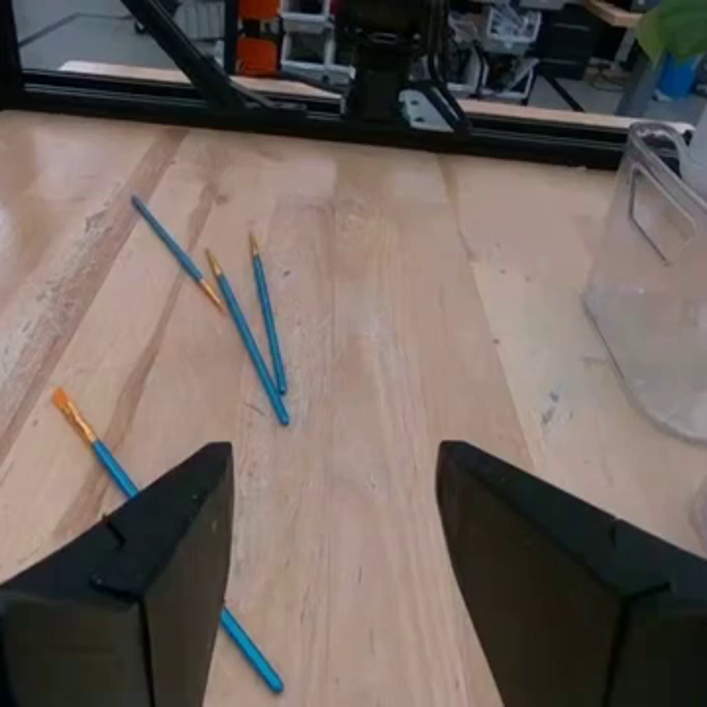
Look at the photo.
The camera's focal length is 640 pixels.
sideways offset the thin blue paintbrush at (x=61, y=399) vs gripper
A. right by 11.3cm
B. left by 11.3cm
B. left by 11.3cm
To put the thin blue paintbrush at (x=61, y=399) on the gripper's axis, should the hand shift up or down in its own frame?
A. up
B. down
B. down
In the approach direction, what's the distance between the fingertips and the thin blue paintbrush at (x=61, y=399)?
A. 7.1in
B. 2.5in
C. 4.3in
A. 7.1in
